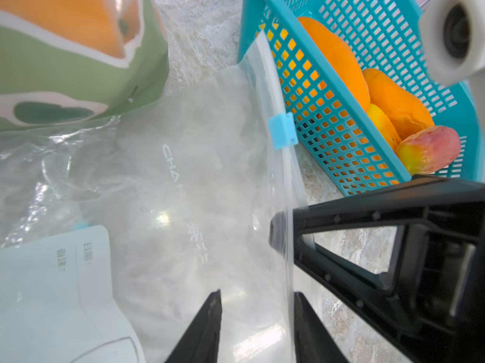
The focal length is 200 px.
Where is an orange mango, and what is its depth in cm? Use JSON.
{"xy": [333, 47], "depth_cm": 25.6}
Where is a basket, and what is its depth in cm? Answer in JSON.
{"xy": [376, 25], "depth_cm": 31.9}
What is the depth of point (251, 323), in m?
0.197
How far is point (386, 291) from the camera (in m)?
0.091
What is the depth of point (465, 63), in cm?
7.2
